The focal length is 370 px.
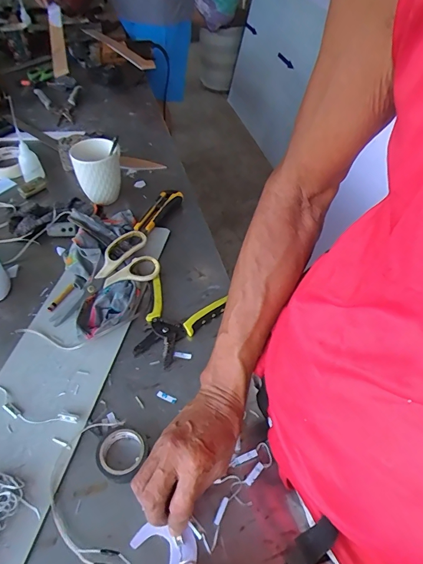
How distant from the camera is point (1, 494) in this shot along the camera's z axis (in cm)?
38.2

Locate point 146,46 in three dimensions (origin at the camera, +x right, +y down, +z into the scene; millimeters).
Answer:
(-213, -773, 1228)

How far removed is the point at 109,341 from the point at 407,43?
446mm

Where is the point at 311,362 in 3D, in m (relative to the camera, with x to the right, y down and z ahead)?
(0.074, 0.060, 0.279)

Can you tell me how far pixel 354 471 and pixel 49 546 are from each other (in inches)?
12.35

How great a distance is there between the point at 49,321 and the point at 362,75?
48.1 centimetres

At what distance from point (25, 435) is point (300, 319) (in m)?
0.350

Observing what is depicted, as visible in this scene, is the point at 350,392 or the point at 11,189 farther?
the point at 11,189

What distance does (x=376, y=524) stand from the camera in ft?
0.817

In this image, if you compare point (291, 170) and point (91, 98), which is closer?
point (291, 170)

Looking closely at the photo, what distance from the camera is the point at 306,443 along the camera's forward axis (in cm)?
28.5

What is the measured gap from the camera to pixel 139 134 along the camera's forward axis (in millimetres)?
910

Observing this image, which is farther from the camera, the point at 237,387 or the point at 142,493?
the point at 237,387

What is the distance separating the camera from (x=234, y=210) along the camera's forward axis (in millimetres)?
1971

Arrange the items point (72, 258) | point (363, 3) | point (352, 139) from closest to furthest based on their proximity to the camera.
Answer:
point (363, 3) < point (352, 139) < point (72, 258)

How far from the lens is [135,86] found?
1123 millimetres

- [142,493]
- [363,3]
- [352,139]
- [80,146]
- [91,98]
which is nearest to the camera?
[363,3]

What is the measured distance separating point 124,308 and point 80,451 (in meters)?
0.192

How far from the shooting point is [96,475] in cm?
41.1

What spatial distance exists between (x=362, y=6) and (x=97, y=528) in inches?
19.42

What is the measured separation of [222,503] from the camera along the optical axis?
0.388 m

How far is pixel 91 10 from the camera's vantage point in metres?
1.461

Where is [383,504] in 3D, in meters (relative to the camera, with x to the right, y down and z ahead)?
(0.110, 0.143, 0.240)
